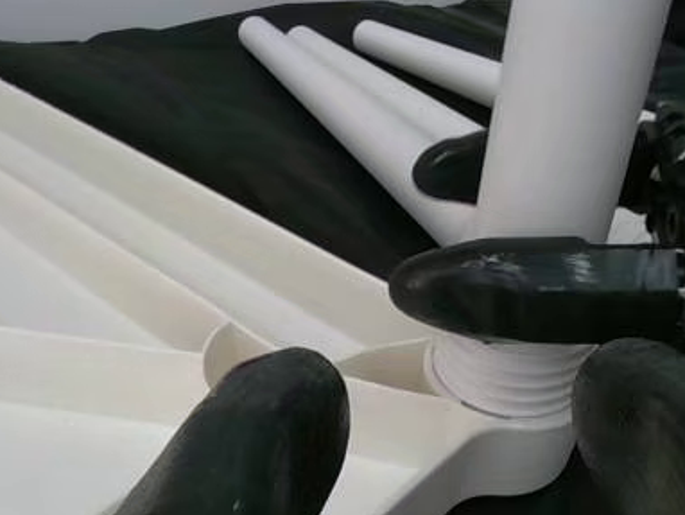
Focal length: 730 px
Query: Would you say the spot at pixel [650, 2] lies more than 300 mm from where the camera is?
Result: No
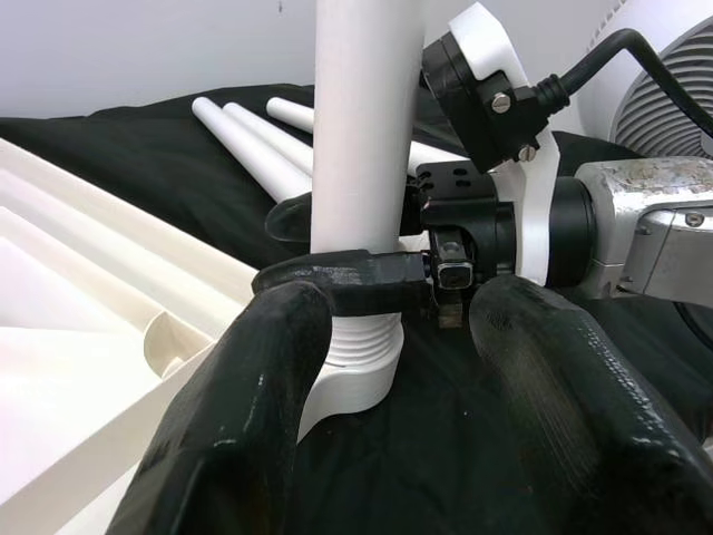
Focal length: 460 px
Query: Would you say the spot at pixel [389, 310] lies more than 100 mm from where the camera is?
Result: Yes
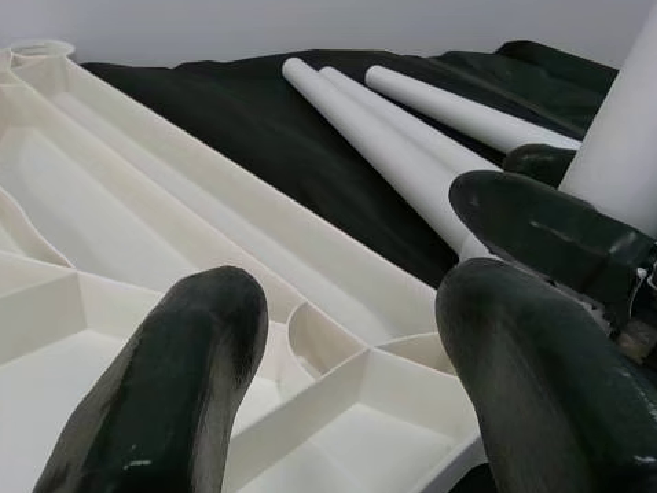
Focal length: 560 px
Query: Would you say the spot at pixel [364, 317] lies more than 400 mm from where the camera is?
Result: No
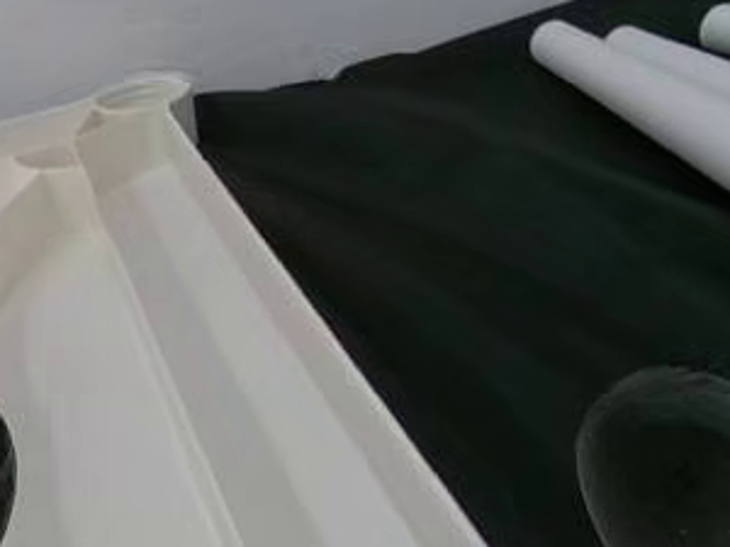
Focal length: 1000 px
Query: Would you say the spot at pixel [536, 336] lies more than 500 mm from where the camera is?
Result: No
